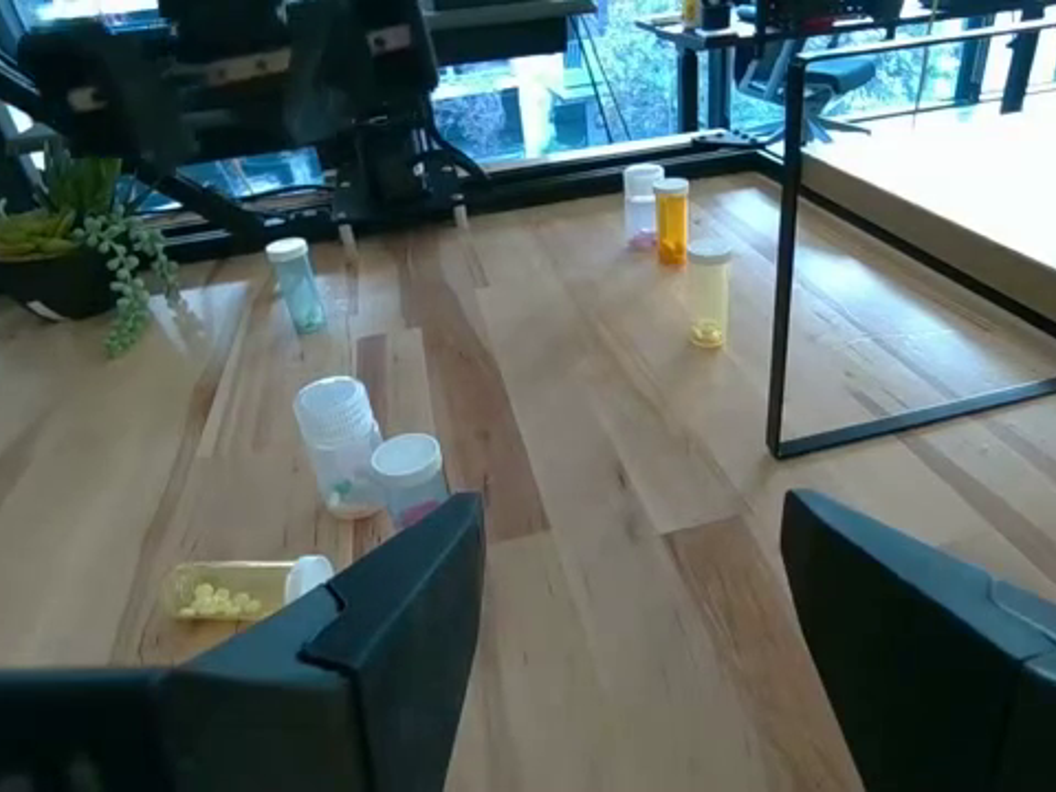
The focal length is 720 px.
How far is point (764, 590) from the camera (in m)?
0.28
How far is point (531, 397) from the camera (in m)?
0.41
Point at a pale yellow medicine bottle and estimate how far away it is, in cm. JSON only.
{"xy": [707, 273], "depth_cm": 42.6}
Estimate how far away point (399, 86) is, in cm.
41.4
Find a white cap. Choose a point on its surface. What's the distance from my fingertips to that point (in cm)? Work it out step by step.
Where the fingertips would meet: at (646, 516), depth ≈ 10.9 cm
White cap: at (410, 454), depth ≈ 27.3 cm
Forward = object depth - fingertip depth = 27.3 - 10.9 = 16.4 cm
Right of the fingertips ≈ -7.4 cm
Down from the fingertips ≈ 0.4 cm
Total distance = √(forward² + right² + down²) = √(16.4² + (-7.4)² + 0.4²) = 18.0 cm
